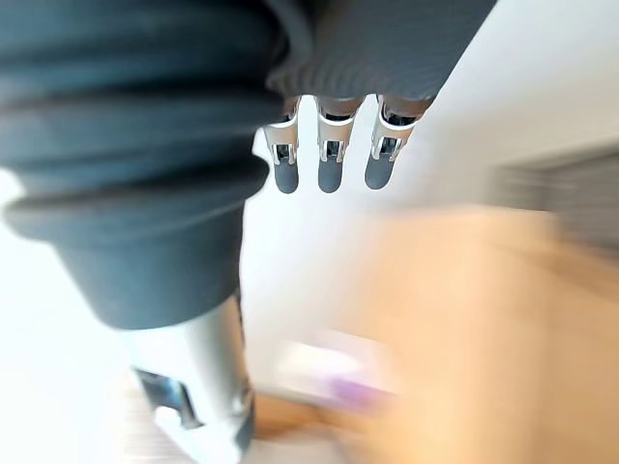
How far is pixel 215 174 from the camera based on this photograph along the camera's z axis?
0.060 metres

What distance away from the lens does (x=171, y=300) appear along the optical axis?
0.073m

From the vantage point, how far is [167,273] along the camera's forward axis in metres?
0.068

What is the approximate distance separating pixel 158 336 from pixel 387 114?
11.7cm

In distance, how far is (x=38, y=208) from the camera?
5.5cm

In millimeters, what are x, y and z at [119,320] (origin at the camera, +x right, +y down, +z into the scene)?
(-47, 20, 75)

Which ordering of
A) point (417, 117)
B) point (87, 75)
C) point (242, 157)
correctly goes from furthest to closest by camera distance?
point (417, 117) → point (242, 157) → point (87, 75)

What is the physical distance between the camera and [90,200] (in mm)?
54

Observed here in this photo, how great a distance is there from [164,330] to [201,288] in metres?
0.016

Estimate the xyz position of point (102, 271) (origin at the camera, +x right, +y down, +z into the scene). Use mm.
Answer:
(-45, 6, 65)

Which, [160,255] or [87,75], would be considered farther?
[160,255]

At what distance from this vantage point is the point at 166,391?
0.105 meters

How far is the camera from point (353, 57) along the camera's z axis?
67 mm

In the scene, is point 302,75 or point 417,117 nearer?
point 302,75

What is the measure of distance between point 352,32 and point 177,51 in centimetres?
3.7

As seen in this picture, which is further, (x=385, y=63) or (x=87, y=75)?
(x=385, y=63)

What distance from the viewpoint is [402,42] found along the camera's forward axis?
2.56 inches

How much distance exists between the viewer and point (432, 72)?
3.01 inches

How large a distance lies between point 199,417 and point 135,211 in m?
0.095

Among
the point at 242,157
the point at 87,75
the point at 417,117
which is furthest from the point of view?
the point at 417,117

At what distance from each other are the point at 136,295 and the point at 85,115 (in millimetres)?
41

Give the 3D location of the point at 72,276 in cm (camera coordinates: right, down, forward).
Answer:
(-5.4, 0.8, 6.9)

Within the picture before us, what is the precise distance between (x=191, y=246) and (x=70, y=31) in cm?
4.1
